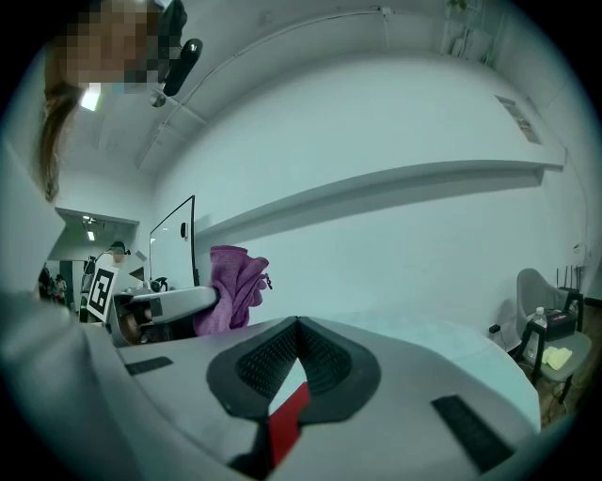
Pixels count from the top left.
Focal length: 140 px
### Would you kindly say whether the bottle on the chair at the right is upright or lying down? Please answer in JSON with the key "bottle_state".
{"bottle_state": "upright"}

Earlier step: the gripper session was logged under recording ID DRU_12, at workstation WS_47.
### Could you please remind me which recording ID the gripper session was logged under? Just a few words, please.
Recording ID DRU_12

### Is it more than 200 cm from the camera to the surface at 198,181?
No

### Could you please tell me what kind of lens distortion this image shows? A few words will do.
Strong fisheye distortion

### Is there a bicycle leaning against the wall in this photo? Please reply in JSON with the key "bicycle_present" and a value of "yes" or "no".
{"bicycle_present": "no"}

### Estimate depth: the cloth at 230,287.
About 13.6 cm

